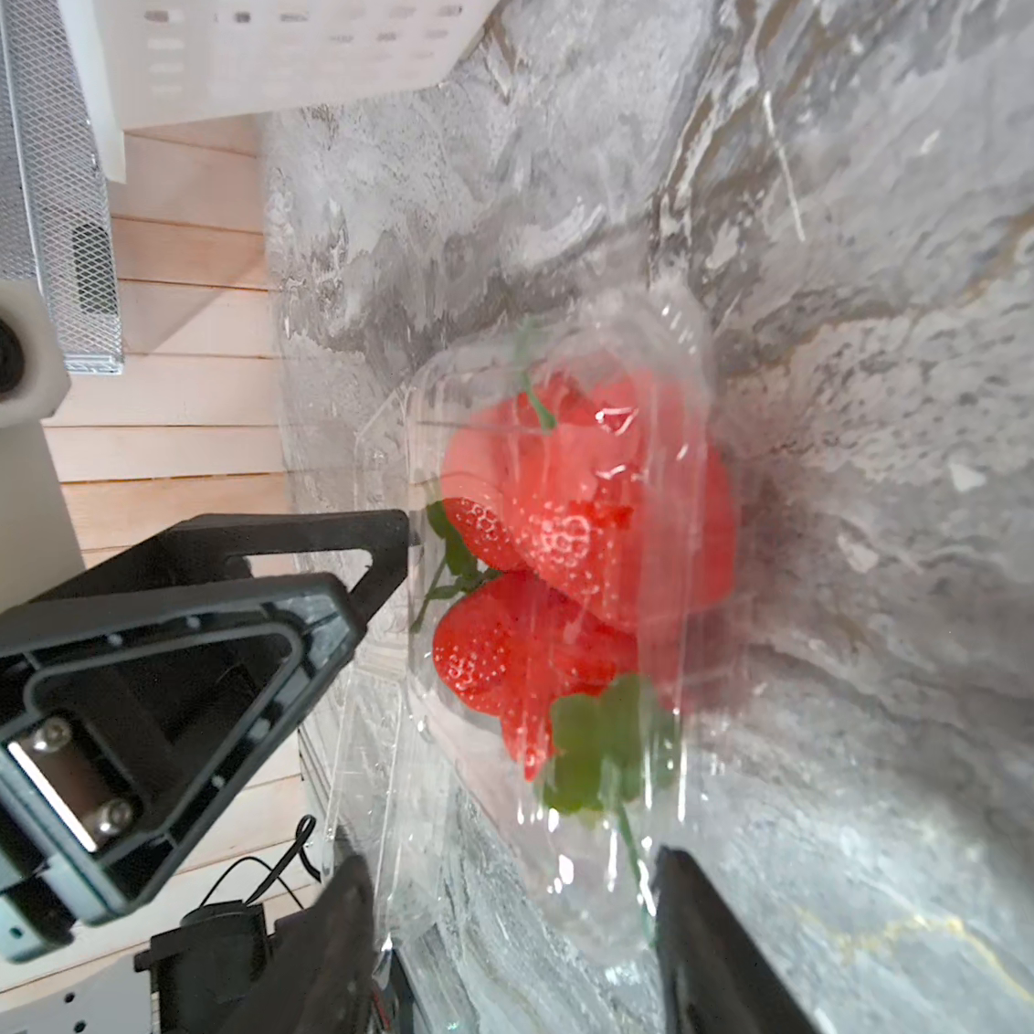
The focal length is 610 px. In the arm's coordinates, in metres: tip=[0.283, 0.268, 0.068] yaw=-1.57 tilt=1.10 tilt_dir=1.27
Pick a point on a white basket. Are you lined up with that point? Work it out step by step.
White basket: pixel (168, 58)
Spot straight below the gripper: (777, 788)
Gap right in the image ≈ -0.111 m
Gap up in the image ≈ 0.144 m
Image right, in the arm's axes = (cos(yaw), sin(yaw)) = (cos(-1.57), sin(-1.57)) = (0.001, -1.000)
Image up, in the arm's axes = (-sin(yaw), cos(yaw)) = (1.000, 0.001)
Move = gap right * image right + gap up * image up = -0.111 * (0.001, -1.000) + 0.144 * (1.000, 0.001) = (0.144, 0.111) m
Goal = tip + move = (0.283, 0.268) + (0.144, 0.111) = (0.427, 0.379) m
Length of the move = sqrt(0.144^2 + 0.111^2) = 0.182 m
Lined up (within 0.02 m)? 0.182 >= 0.02, so no
